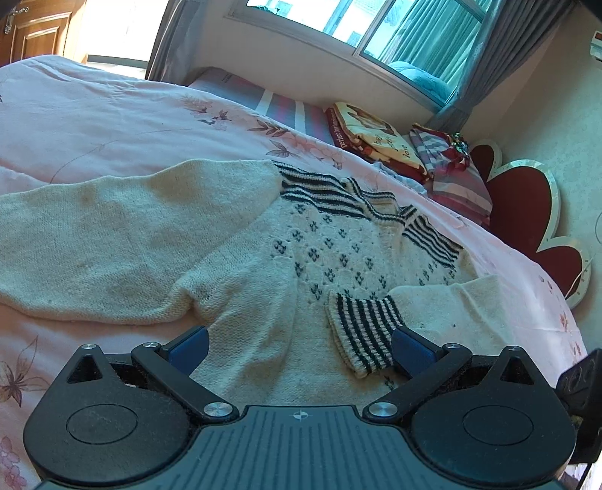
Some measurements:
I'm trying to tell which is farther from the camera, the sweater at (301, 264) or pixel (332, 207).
pixel (332, 207)

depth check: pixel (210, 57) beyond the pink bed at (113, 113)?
yes

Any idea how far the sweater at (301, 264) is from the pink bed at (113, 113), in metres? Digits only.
0.292

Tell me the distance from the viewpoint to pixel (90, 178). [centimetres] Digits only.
18.5

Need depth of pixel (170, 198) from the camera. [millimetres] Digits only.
213

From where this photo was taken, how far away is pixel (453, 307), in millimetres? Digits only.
306

